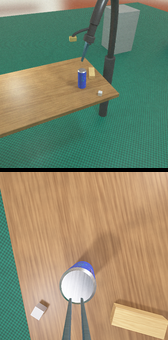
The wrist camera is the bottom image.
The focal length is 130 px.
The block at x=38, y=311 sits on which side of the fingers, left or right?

Should be left.

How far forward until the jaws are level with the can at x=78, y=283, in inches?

That'd be 2 inches.

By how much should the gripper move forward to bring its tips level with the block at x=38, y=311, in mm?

142 millimeters.

